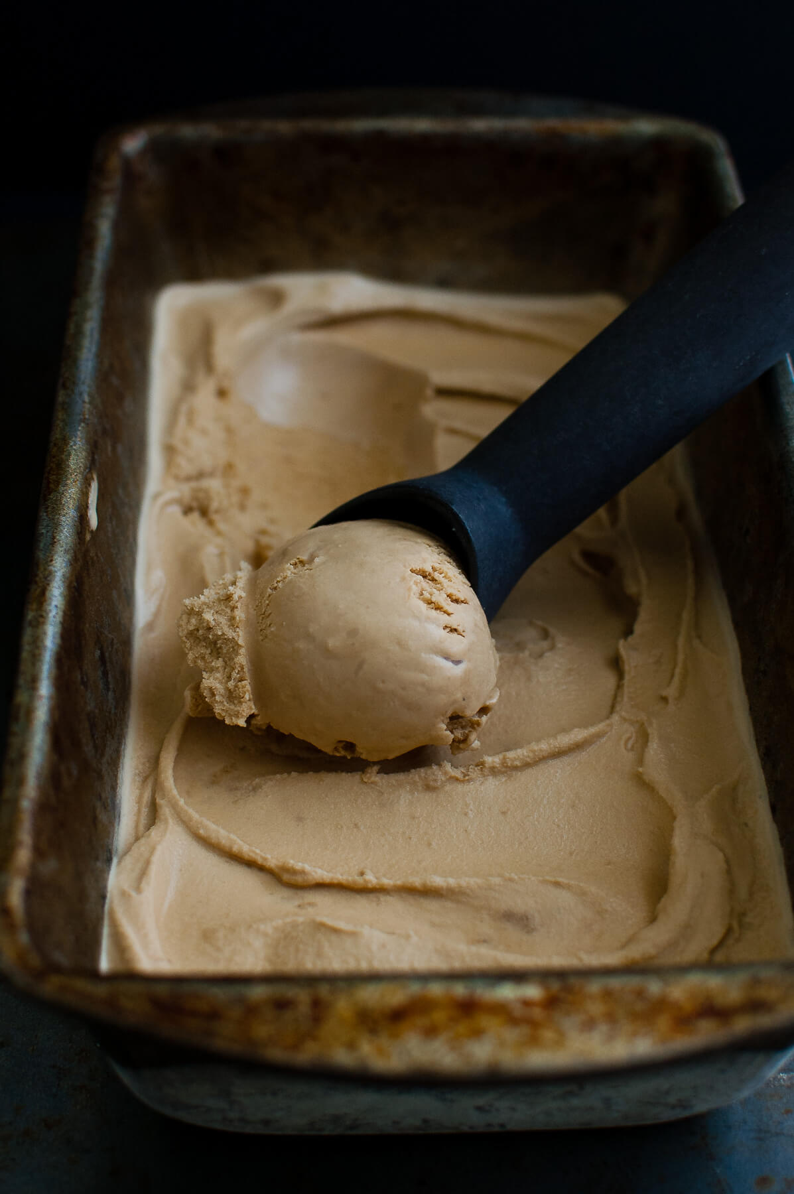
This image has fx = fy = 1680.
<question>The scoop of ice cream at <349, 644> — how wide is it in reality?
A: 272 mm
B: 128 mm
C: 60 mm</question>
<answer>C</answer>
